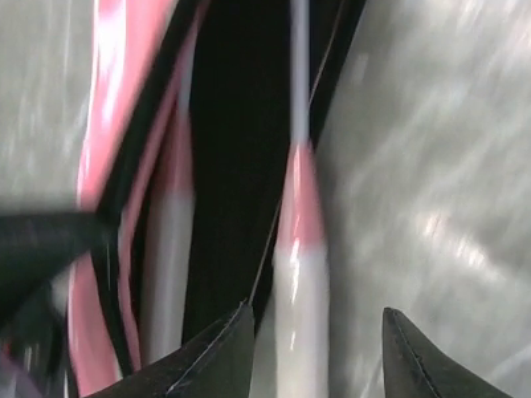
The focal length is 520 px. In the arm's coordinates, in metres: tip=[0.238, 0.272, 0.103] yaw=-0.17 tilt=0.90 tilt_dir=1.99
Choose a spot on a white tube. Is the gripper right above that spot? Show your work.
White tube: pixel (302, 295)
Spot straight below the gripper: (447, 270)
Error right in the image ≈ -0.059 m
Error up in the image ≈ -0.014 m
Image right, in the arm's axes = (cos(yaw), sin(yaw)) = (cos(-0.17), sin(-0.17)) = (0.986, -0.169)
Image up, in the arm's axes = (-sin(yaw), cos(yaw)) = (0.169, 0.986)
Move = error right · image right + error up · image up = -0.059 · (0.986, -0.169) + (-0.014) · (0.169, 0.986) = (-0.061, -0.004) m
Target = tip + move = (0.238, 0.272) + (-0.061, -0.004) = (0.177, 0.268) m
Distance to move = √((-0.061)² + (-0.004)²) = 0.061 m
Lined up (within 0.02 m)? 0.061 ≥ 0.02, so no
